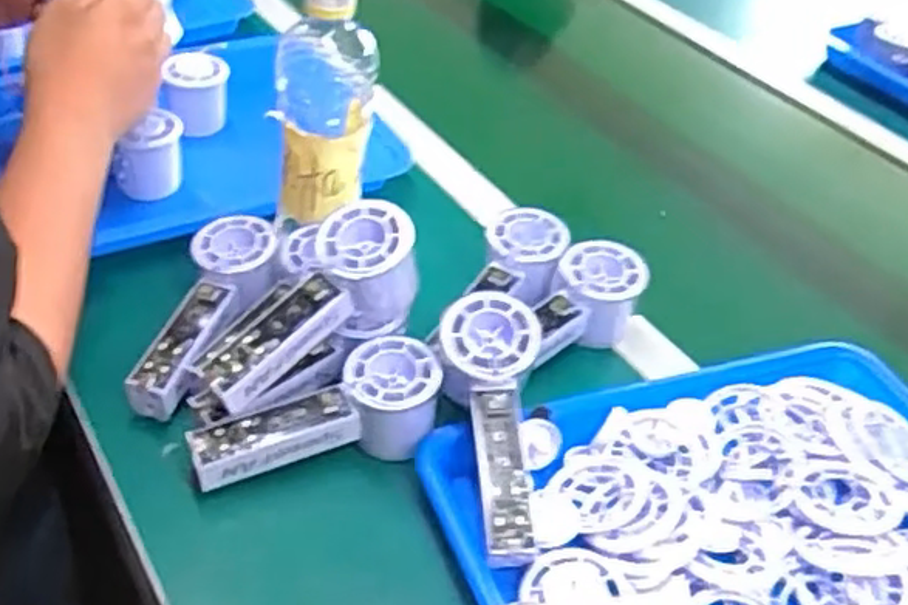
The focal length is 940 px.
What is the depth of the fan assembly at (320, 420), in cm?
55.8
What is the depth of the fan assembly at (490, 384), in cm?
54.7
